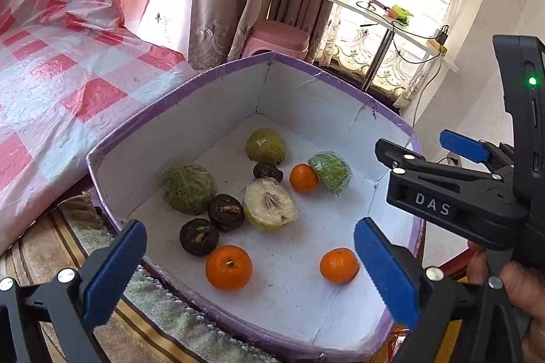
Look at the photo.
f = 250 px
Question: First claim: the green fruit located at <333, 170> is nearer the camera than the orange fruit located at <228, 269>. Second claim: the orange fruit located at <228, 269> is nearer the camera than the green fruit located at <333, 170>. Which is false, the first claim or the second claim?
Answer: The first claim

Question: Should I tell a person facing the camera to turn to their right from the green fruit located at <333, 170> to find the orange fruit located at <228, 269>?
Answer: Yes

